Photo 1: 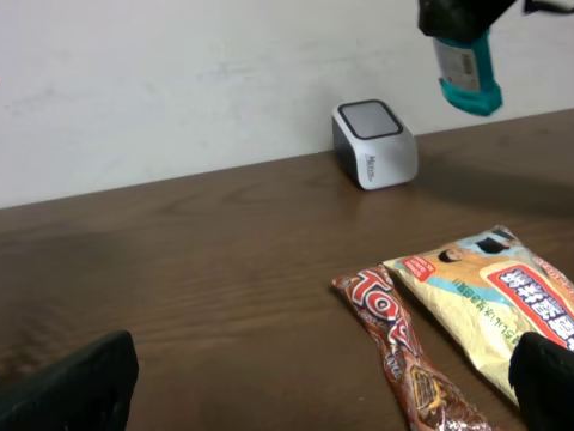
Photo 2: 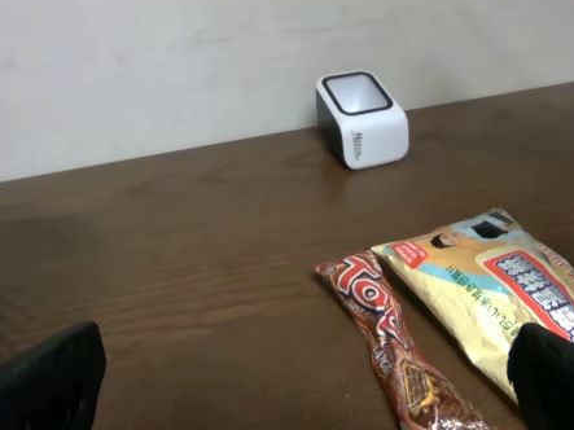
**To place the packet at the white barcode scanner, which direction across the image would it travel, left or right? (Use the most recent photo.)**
Left

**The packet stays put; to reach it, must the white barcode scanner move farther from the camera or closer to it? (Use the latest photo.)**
Closer

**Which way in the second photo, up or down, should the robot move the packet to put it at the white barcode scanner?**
Up

